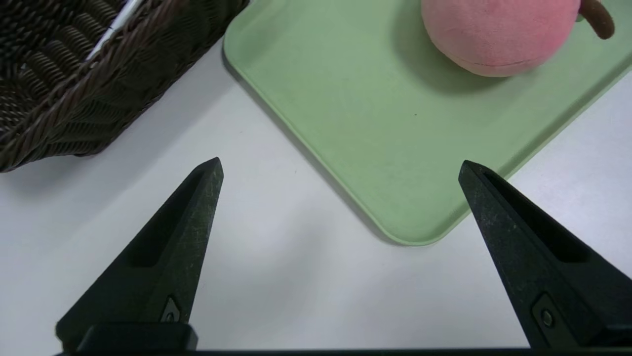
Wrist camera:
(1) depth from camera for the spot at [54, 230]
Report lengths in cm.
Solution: 30.9
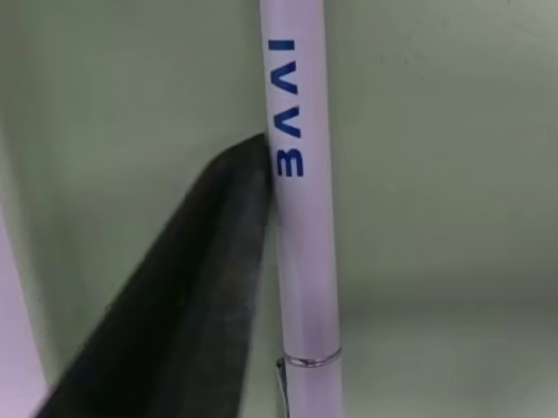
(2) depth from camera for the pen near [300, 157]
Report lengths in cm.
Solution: 12.2
